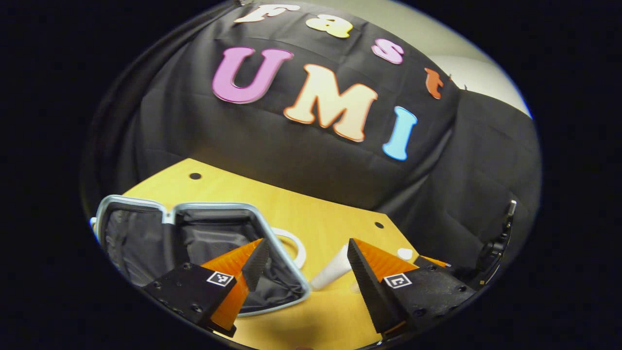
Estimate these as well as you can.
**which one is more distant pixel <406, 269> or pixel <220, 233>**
pixel <220, 233>

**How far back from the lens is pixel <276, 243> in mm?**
287

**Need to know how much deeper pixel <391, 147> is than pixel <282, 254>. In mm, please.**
377

